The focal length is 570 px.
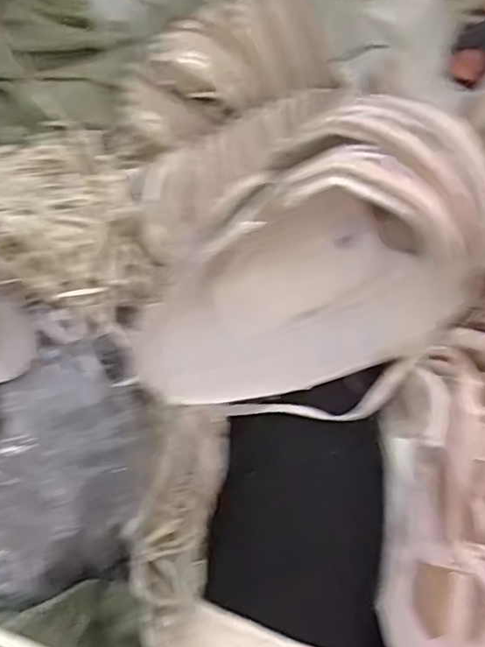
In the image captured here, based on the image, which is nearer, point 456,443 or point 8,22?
point 456,443

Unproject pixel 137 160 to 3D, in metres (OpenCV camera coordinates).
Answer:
(-0.163, -0.253, 0.890)

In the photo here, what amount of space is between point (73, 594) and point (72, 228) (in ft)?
1.487

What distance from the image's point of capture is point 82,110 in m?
0.886

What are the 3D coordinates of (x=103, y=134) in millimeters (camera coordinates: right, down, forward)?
(-214, -292, 886)

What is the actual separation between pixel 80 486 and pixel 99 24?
2.177 ft

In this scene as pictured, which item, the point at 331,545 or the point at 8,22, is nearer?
the point at 331,545

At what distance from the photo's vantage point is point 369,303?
1.353 ft

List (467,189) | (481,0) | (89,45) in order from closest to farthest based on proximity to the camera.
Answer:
1. (467,189)
2. (89,45)
3. (481,0)

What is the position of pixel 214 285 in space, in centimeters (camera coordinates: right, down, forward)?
(-1.9, -2.6, 39.8)

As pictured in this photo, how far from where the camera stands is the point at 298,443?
434 mm

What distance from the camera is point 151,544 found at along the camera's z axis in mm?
682

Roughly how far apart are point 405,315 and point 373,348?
0.033 meters

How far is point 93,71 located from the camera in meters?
0.865

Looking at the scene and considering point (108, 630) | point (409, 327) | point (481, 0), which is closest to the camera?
point (409, 327)

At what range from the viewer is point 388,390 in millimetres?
392

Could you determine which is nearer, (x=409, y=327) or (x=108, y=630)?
(x=409, y=327)

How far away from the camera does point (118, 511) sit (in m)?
0.672

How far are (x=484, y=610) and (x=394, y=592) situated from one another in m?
0.057

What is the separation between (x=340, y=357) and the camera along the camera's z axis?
0.414 metres

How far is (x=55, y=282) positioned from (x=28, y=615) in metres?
0.400

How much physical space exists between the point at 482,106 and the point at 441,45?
25.38 inches

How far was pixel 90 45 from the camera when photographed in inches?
33.95
